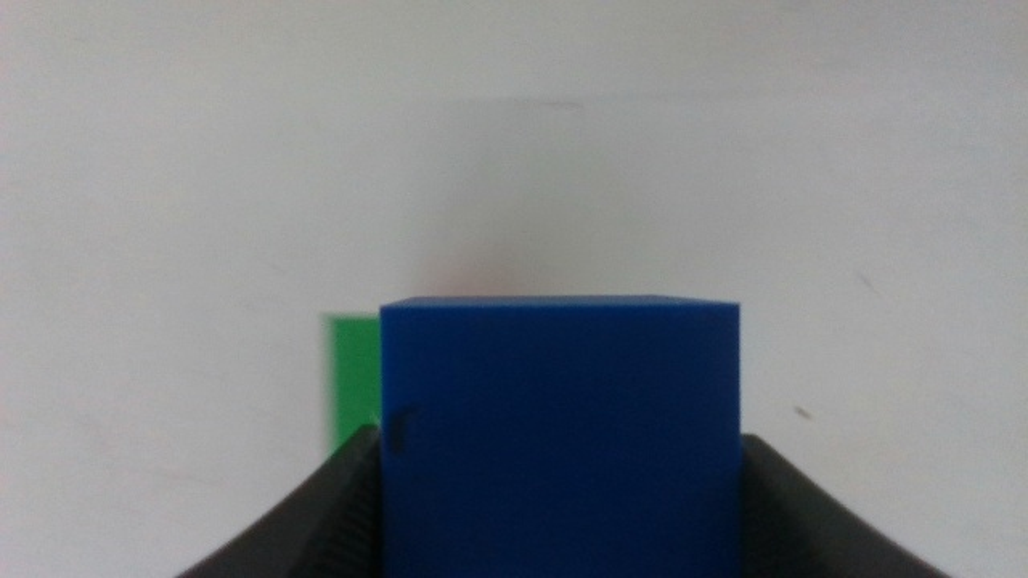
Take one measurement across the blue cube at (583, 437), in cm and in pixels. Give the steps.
Physical span ≈ 5.2 cm
Endpoints: (383, 437), (739, 437)
Span in pixels = 739 - 383 = 356 px
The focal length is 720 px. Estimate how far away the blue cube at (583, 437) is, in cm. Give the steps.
Distance from the camera = focal length · physical span / span in pixels = 720 · 5.2 / 356 = 10.5 cm
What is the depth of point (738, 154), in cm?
31.5
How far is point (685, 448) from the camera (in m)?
0.10
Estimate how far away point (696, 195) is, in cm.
31.3
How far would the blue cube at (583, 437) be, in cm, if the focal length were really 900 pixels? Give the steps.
Distance from the camera = focal length · physical span / span in pixels = 900 · 5.2 / 356 = 13.1 cm
